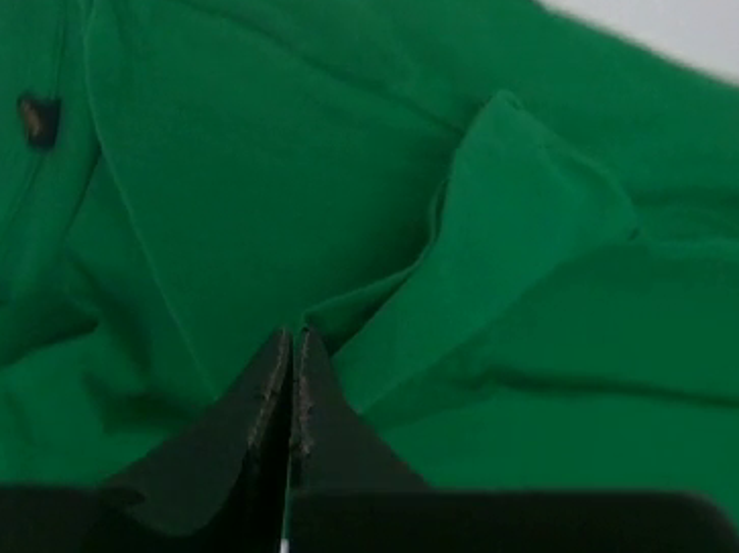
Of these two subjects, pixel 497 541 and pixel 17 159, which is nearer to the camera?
pixel 497 541

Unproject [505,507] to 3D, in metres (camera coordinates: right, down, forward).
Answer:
(0.006, 0.010, 0.034)

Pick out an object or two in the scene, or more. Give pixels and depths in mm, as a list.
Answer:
- collar (1, 196): 263 mm
- cloth (286, 125): 295 mm

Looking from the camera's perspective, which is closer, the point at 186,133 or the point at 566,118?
the point at 186,133

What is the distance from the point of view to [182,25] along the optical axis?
275 millimetres

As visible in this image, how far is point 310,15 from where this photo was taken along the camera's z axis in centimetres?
28.9

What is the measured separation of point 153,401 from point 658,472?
24.3 cm

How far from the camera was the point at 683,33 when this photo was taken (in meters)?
0.355

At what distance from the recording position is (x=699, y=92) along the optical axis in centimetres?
35.7

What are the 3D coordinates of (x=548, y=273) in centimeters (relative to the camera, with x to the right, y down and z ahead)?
(7.6, -0.2, 34.5)

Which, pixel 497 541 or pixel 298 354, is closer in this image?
pixel 497 541

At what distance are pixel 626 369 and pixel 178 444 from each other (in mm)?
312

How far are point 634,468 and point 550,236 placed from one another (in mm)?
127

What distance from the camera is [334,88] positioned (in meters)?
0.298

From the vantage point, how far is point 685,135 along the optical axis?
1.178ft

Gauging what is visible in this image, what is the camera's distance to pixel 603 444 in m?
0.373

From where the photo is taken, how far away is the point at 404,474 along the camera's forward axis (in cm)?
8.3

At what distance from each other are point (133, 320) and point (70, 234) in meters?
0.038
